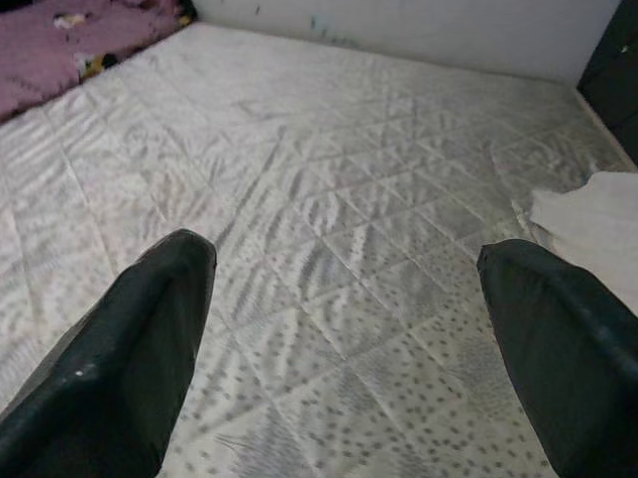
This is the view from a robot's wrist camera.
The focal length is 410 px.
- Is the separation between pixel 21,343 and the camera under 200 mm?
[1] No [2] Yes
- 1
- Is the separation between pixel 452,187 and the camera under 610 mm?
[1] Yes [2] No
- 2
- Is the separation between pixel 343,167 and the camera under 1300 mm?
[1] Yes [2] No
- 1
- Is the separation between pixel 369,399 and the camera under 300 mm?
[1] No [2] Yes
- 1
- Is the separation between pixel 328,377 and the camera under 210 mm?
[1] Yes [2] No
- 2
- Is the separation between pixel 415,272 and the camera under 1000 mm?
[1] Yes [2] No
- 1
